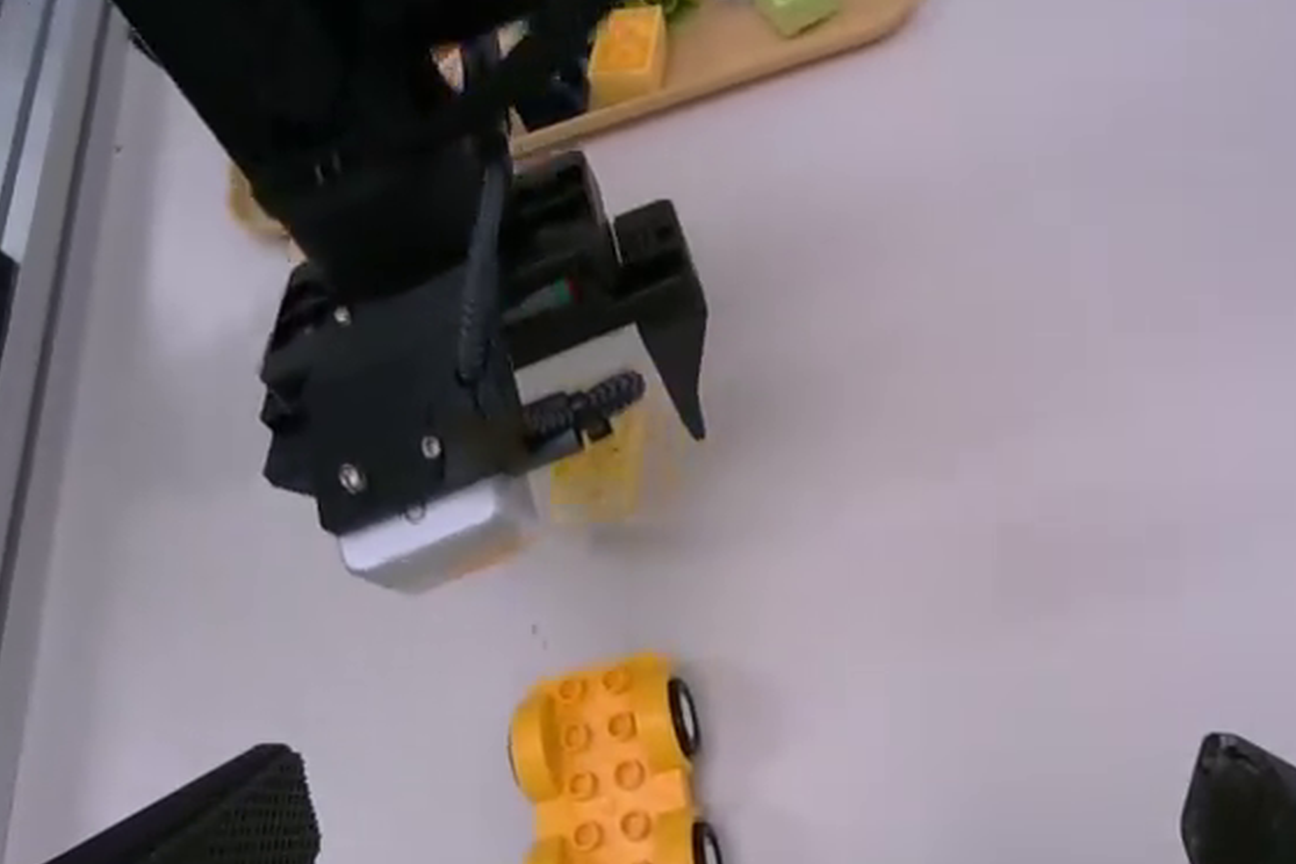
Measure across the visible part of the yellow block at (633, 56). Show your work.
Actual span ~ 3.8 cm
Opposite edges: (591, 56), (665, 56)
Apparent span = 665 - 591 = 74 px
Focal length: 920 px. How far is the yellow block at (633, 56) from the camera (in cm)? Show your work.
Distance from the camera = focal length * actual span / apparent span = 920 * 3.8 / 74 = 47.2 cm
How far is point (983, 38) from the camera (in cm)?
44.6
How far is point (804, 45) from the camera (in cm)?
45.3
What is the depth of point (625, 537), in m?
0.361
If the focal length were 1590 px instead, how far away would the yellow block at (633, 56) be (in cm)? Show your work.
Distance from the camera = focal length * actual span / apparent span = 1590 * 3.8 / 74 = 81.6 cm
